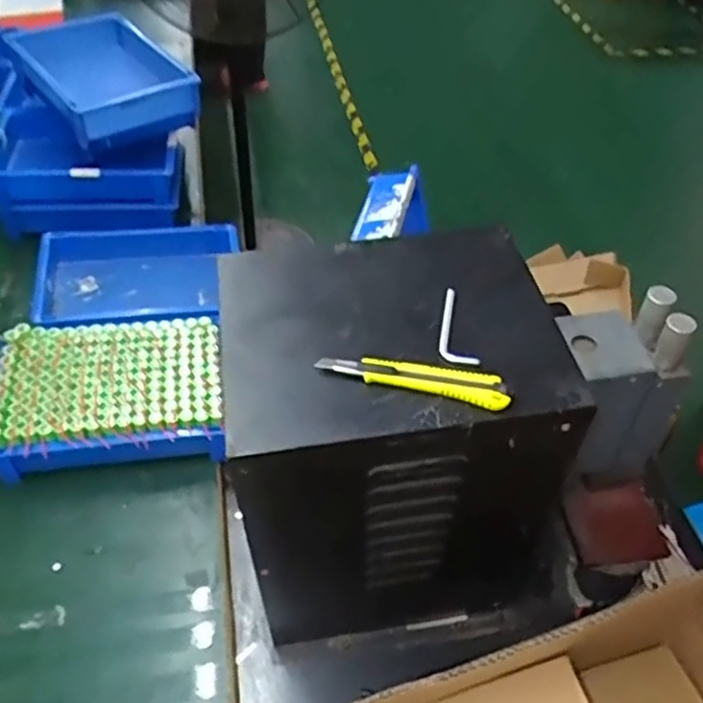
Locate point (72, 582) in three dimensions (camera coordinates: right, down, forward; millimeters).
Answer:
(-316, 262, 766)

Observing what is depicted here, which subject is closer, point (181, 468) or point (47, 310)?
point (181, 468)

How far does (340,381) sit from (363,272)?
0.391 ft

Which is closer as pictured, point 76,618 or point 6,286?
point 76,618

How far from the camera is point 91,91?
47.77 inches

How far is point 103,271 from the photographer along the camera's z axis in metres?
1.09

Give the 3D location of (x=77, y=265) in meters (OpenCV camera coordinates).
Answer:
(-0.439, -0.138, 1.081)

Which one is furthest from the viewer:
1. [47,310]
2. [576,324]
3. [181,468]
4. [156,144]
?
[156,144]

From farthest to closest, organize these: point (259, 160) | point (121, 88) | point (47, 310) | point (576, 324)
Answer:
point (259, 160) > point (121, 88) > point (47, 310) > point (576, 324)

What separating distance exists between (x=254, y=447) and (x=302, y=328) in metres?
0.12

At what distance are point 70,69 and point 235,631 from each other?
99.6 cm

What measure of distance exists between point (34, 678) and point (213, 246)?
0.67 metres

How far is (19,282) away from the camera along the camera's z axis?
107.8 centimetres

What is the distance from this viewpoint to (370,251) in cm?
61.2

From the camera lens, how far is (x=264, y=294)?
1.912ft

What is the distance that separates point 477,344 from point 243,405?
0.616 feet

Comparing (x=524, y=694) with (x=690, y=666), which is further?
(x=690, y=666)

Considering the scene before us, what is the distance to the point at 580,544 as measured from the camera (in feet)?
2.49

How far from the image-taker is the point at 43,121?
1.23 meters

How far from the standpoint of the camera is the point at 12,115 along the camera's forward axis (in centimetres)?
118.0

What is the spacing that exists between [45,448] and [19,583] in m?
0.15

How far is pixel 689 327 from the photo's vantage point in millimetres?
527

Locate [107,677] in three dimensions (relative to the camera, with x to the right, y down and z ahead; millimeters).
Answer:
(-256, 341, 707)
